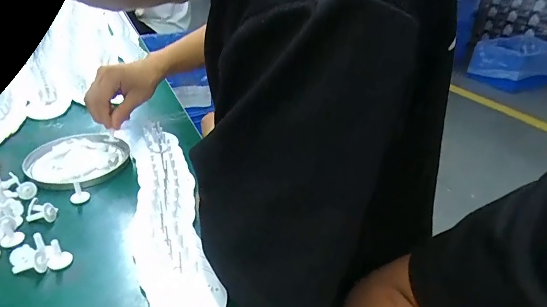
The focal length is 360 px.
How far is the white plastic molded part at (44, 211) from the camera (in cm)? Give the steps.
Opposite edges: (27, 210), (58, 210)
Real size ~ 3.4 cm
Size in pixels = 58 - 27 = 31 px
Depth = focal length * real size / size in pixels = 360 * 3.4 / 31 = 39.5 cm
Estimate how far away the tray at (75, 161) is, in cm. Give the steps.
Opposite edges: (21, 168), (129, 155)
Real size ~ 15.2 cm
Size in pixels = sqrt((129 - 21)**2 + (168 - 155)**2) = 109 px
Depth = focal length * real size / size in pixels = 360 * 15.2 / 109 = 50.2 cm
